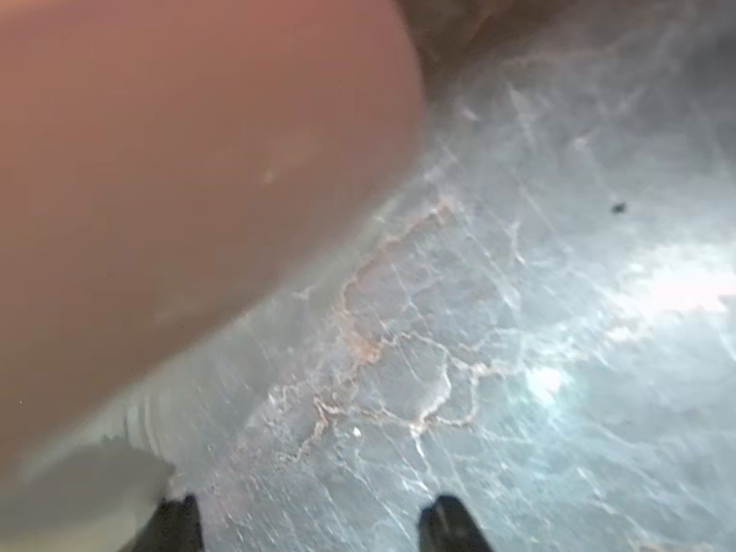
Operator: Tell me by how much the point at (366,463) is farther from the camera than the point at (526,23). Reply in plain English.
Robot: The difference in camera distance, the point at (366,463) minus the point at (526,23), is 12.2 centimetres.
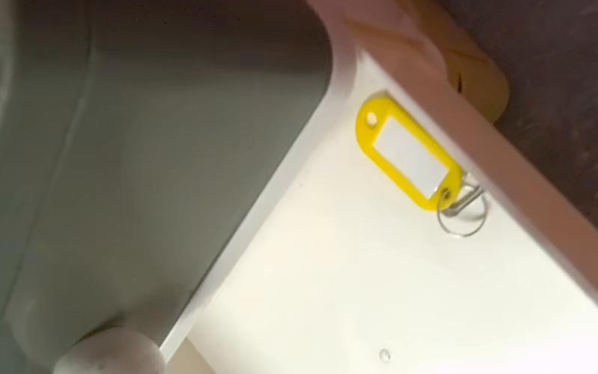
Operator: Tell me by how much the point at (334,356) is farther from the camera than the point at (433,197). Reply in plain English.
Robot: The difference in camera distance, the point at (334,356) minus the point at (433,197), is 4.2 centimetres.
